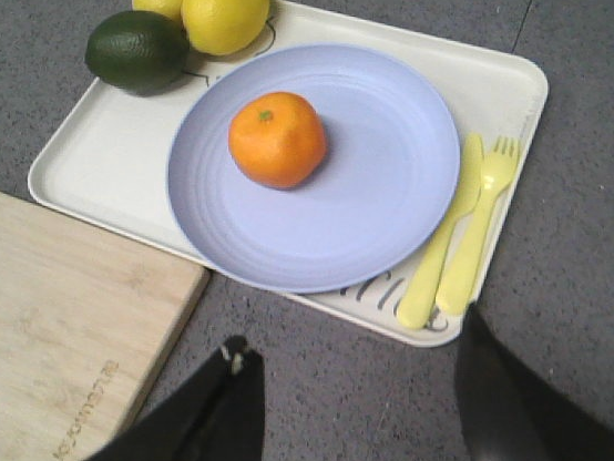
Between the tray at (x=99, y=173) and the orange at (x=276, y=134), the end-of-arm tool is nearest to the orange.
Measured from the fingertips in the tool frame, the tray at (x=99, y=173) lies 216 mm left, 55 mm down and 354 mm forward.
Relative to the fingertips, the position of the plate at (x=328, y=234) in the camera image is higher.
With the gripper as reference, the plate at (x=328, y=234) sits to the left.
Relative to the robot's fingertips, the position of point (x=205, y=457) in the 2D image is lower.
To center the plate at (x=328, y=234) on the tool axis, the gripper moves 19 mm left and 87 mm down.
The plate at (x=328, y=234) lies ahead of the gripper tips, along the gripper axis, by 297 mm.
